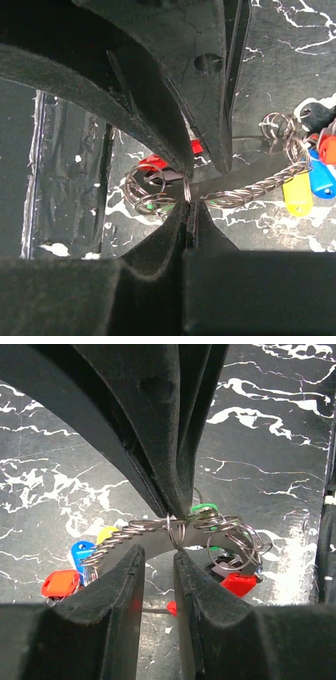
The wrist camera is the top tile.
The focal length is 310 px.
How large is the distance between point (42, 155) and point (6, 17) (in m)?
0.248

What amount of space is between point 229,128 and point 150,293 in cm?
10.2

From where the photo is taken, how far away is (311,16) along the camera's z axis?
23.2 centimetres

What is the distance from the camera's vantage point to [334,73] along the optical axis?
23.1 centimetres

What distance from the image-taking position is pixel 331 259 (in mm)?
31

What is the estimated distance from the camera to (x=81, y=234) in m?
0.301

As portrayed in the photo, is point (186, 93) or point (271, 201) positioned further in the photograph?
point (271, 201)

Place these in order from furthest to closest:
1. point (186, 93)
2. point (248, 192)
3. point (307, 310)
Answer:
point (248, 192), point (186, 93), point (307, 310)

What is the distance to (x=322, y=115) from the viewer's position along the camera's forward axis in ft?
0.772

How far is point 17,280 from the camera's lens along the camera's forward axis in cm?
3.4

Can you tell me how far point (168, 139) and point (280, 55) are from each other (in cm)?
16.2

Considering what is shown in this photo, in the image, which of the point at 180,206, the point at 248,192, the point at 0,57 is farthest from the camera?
the point at 248,192

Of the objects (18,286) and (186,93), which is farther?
(186,93)

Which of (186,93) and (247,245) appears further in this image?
(247,245)

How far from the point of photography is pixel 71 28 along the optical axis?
0.086 m

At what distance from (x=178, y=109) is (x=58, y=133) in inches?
7.07

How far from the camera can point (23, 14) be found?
2.85 inches

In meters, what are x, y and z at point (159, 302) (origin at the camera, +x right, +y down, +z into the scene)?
(-0.001, 0.022, 0.050)

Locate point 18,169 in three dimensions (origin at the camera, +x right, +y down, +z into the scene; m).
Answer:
(-0.139, 0.001, 0.306)

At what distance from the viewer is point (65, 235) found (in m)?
0.305

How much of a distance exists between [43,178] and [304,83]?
247mm

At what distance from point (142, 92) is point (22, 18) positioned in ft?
0.162

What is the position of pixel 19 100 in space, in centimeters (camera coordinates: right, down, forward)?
(-13.4, -6.2, 30.0)
